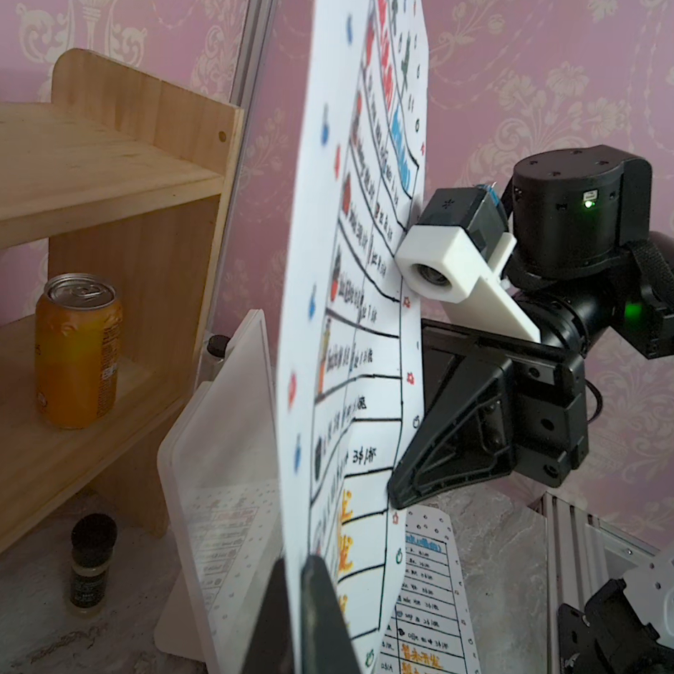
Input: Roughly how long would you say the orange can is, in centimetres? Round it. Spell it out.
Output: twelve centimetres
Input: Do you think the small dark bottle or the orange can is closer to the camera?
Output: the orange can
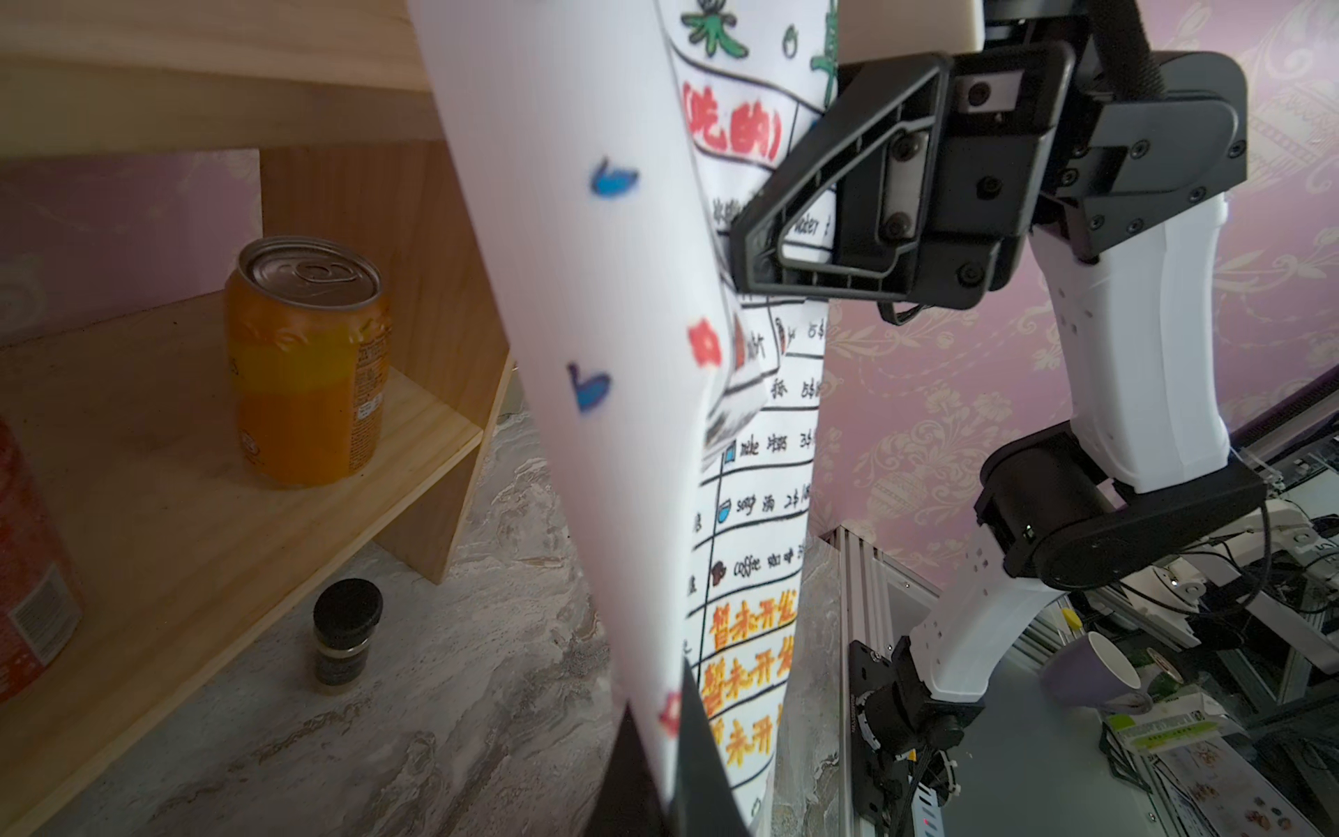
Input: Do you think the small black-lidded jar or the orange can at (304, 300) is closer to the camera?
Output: the orange can
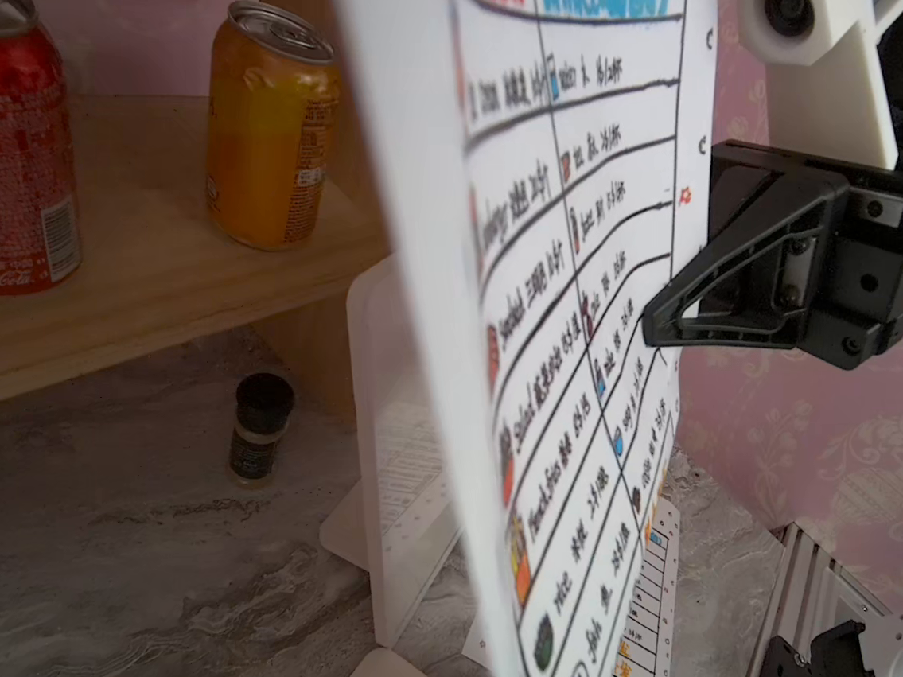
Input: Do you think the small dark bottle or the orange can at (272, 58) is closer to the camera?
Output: the orange can
